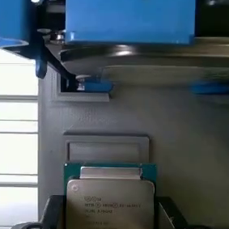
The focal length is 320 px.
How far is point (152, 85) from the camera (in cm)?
21.5
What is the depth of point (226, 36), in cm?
6.8
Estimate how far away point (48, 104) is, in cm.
21.8
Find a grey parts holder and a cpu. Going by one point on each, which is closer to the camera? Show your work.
Grey parts holder: at (206, 152), depth: about 21.8 cm
Cpu: at (109, 215), depth: about 14.1 cm
Compare the depths: 14.1 < 21.8
Closer: cpu
